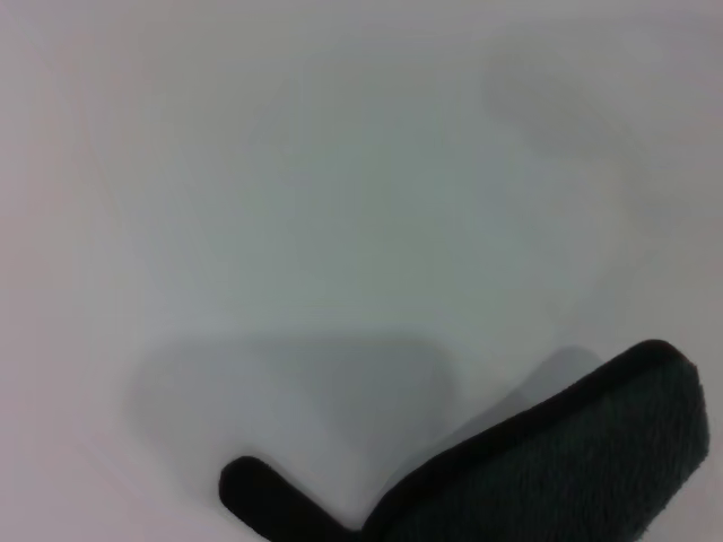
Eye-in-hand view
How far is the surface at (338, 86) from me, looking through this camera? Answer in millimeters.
273 millimeters, roughly.

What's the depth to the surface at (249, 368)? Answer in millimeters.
About 231 millimeters from the camera.

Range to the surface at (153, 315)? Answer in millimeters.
238 millimeters, roughly.

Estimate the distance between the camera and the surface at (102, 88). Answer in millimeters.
Its depth is about 272 millimeters.

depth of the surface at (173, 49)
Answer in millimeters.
Roughly 279 millimeters.

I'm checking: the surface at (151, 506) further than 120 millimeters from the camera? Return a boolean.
True

